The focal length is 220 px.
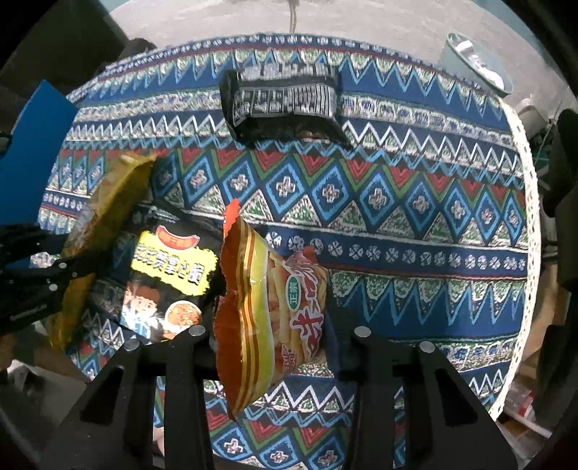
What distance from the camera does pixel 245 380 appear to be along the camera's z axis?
0.061 metres

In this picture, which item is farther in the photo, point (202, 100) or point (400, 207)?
point (202, 100)

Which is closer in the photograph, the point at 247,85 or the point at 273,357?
the point at 273,357

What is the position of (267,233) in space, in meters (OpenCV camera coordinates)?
(-0.009, -0.001, 0.162)

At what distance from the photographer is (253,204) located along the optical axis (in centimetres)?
16.7

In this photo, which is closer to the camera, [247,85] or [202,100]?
[247,85]

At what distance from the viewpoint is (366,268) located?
14.8 centimetres

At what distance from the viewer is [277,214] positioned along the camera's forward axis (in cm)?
16.3

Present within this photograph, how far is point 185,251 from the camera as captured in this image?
131 mm

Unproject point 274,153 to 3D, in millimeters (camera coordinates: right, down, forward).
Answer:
(-5, -64, 171)

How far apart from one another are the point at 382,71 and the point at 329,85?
0.075 meters

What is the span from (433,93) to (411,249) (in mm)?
157

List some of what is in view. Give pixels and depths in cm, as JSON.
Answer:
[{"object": "orange snack bag", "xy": [253, 307], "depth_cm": 7.0}]

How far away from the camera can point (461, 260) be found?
0.132m

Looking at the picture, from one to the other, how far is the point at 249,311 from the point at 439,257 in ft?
0.489

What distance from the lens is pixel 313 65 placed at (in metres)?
0.145

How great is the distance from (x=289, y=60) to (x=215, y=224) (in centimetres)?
17.3

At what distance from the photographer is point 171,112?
0.607ft
